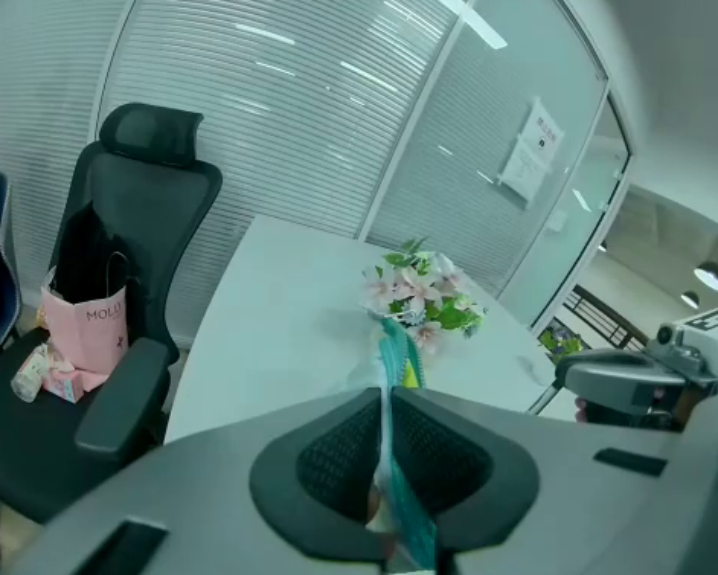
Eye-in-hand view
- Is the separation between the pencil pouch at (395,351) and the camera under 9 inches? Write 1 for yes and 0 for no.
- 1
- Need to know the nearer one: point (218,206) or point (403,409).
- Point (403,409).
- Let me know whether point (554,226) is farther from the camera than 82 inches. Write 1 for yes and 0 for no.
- 0
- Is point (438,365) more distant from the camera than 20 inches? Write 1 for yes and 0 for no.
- 0
